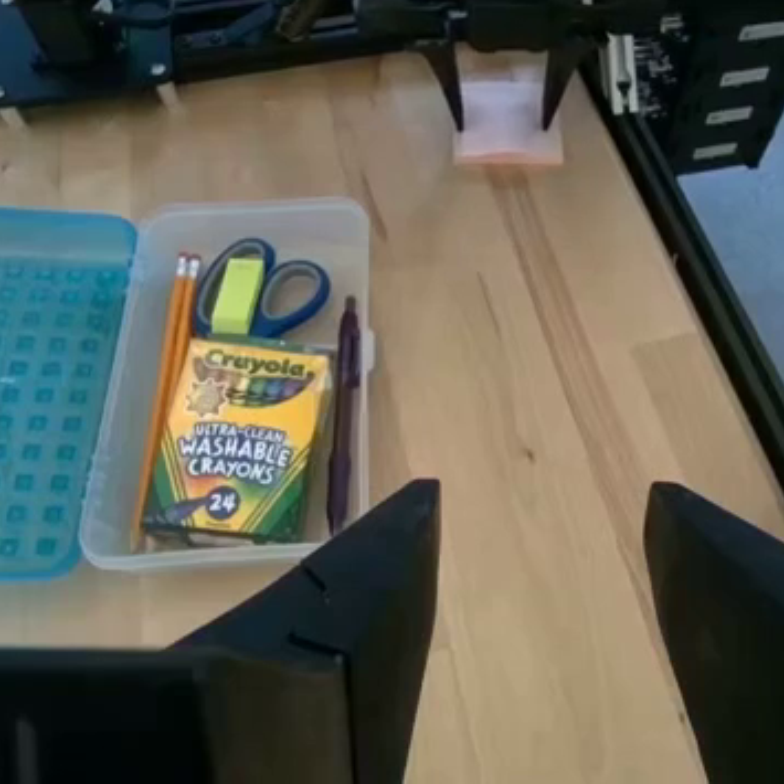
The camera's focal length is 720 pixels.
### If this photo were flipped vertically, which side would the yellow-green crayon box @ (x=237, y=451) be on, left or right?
left

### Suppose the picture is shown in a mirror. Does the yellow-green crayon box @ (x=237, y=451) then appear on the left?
no

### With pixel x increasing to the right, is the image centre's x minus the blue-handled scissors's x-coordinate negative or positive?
positive

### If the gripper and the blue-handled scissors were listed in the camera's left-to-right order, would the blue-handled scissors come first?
yes

